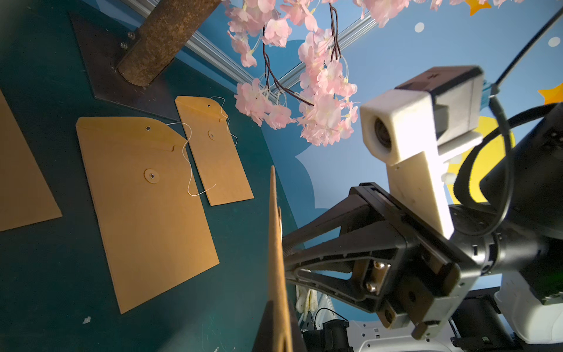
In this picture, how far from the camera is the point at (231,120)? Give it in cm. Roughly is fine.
59 centimeters.
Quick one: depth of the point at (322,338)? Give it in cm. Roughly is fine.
49 centimeters.
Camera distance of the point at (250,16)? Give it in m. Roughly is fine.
0.26 meters.
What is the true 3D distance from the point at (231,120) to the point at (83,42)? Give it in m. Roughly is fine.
0.33 meters.
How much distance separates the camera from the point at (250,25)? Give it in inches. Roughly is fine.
11 inches.
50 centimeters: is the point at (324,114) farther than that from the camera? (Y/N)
N.
